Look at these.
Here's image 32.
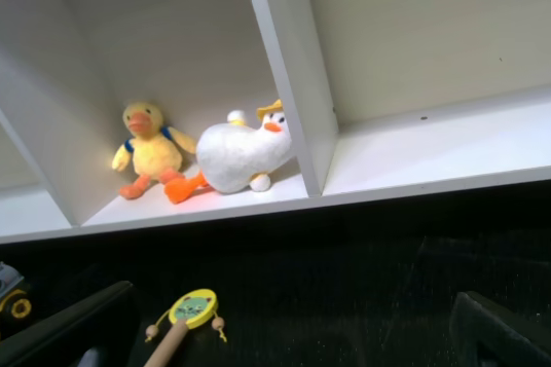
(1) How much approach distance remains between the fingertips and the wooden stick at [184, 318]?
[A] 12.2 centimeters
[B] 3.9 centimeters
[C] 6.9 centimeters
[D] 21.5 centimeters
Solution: A
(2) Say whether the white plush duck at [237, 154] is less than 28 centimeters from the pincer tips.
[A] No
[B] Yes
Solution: B
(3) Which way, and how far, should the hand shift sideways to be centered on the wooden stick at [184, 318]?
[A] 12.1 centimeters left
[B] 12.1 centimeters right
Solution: A
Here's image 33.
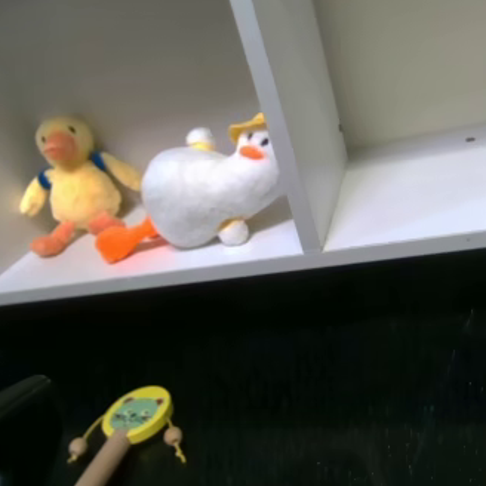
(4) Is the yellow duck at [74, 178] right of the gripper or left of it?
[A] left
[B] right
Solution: A
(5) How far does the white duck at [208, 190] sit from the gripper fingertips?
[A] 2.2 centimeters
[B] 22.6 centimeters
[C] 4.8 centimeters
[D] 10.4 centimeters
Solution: B
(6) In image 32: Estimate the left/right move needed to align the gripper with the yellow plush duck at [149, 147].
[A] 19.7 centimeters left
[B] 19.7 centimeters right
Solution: A
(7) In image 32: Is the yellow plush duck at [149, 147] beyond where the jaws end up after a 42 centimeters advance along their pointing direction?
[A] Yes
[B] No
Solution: B
